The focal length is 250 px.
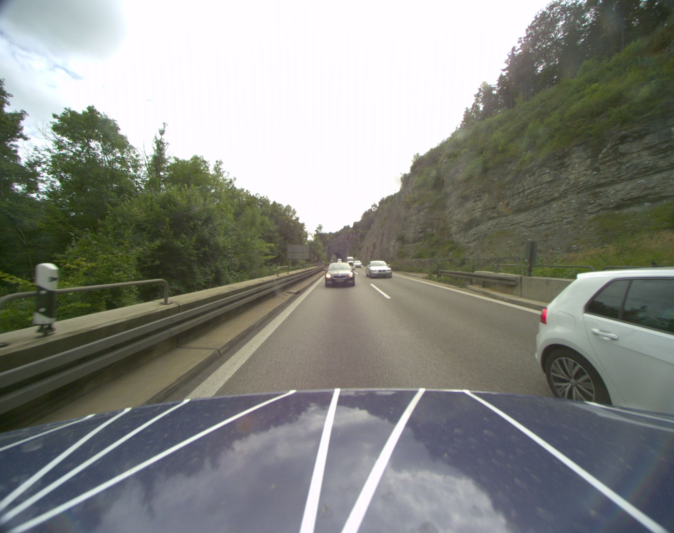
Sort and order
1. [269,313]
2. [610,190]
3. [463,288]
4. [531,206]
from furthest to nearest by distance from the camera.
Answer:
1. [531,206]
2. [610,190]
3. [463,288]
4. [269,313]

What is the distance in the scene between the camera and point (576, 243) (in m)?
19.2

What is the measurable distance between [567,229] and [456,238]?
49.8ft

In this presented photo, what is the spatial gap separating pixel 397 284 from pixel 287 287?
7.19 meters

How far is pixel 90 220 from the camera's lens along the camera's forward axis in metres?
20.7

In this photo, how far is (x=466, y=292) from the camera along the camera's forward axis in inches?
472

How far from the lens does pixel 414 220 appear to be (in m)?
43.5

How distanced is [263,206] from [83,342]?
43284mm

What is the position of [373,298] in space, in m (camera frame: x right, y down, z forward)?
(1.61, 1.38, 10.93)

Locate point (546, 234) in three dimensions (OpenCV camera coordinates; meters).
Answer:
(18.96, -2.90, 22.50)

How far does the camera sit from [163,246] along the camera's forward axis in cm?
1132

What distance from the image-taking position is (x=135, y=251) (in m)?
10.3

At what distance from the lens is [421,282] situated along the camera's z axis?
678 inches

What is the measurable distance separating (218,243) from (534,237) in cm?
2714

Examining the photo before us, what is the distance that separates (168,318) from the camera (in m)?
3.92

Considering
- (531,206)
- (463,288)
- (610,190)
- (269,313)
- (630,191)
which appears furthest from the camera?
(531,206)

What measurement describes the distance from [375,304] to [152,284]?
32.2ft

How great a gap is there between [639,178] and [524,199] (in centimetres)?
794

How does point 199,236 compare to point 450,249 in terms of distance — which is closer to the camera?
point 199,236

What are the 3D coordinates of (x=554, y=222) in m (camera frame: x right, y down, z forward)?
(19.85, -3.97, 22.68)

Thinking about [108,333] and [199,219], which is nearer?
[108,333]

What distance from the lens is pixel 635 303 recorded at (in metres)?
2.73

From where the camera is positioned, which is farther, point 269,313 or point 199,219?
point 199,219
